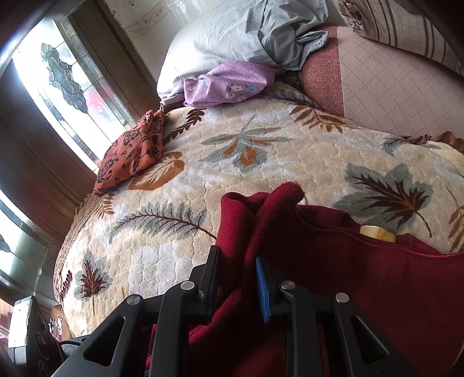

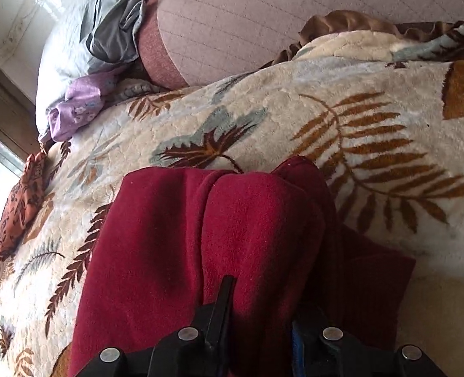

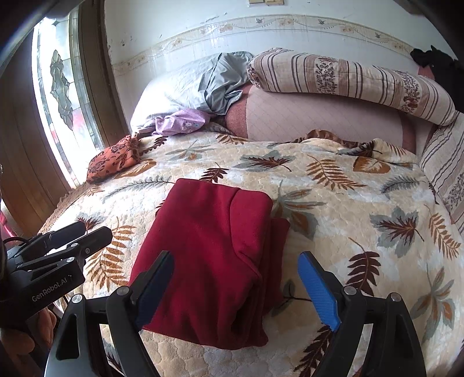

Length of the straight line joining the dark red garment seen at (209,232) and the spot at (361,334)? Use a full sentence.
The Euclidean distance from the dark red garment seen at (209,232) to the spot at (361,334) measures 8.5 in.

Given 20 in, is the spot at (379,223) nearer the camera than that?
yes

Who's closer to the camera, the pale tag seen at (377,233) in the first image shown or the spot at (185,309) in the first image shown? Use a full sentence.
Of the pale tag seen at (377,233) in the first image shown and the spot at (185,309) in the first image shown, the camera is closer to the spot at (185,309) in the first image shown.

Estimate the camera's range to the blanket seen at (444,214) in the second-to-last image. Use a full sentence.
The blanket seen at (444,214) in the second-to-last image has a depth from the camera of 4.8 in.

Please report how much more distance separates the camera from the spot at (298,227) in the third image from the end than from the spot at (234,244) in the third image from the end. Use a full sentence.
From the camera, the spot at (298,227) in the third image from the end is more distant than the spot at (234,244) in the third image from the end by 1.6 in.

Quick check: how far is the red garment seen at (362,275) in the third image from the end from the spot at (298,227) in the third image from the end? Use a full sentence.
A straight line from the red garment seen at (362,275) in the third image from the end to the spot at (298,227) in the third image from the end would be 3.1 in long.

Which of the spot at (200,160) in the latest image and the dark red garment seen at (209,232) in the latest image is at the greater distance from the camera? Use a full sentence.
Comparing the spot at (200,160) in the latest image with the dark red garment seen at (209,232) in the latest image, the object at greater depth is the spot at (200,160) in the latest image.

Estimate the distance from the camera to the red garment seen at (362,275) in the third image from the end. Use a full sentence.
The distance between the lens and the red garment seen at (362,275) in the third image from the end is 4.8 in.

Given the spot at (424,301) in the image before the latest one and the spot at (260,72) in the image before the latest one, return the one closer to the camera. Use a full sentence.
Comparing the spot at (424,301) in the image before the latest one with the spot at (260,72) in the image before the latest one, the nearer to the camera is the spot at (424,301) in the image before the latest one.

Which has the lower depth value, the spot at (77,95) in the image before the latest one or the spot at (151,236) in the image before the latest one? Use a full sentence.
Depth-wise, of the spot at (77,95) in the image before the latest one and the spot at (151,236) in the image before the latest one, the nearer is the spot at (151,236) in the image before the latest one.

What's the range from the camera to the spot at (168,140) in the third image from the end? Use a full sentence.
The estimated depth of the spot at (168,140) in the third image from the end from the camera is 16.8 in.

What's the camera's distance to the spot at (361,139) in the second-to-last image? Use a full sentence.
The spot at (361,139) in the second-to-last image sits 7.3 in from the camera.

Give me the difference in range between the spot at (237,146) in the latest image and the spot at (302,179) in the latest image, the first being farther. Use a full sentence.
The offset in depth of the spot at (237,146) in the latest image relative to the spot at (302,179) in the latest image is 7.0 in.

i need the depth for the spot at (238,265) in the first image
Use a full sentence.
The photo places the spot at (238,265) in the first image at a depth of 4.1 in.

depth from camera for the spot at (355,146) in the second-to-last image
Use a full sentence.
The spot at (355,146) in the second-to-last image appears at a camera distance of 7.3 in.

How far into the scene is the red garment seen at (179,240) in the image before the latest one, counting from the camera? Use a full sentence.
The distance from the camera to the red garment seen at (179,240) in the image before the latest one is 5.5 in.

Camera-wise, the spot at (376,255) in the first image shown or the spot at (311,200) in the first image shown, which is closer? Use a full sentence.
In the comparison between the spot at (376,255) in the first image shown and the spot at (311,200) in the first image shown, the closer to the camera is the spot at (376,255) in the first image shown.

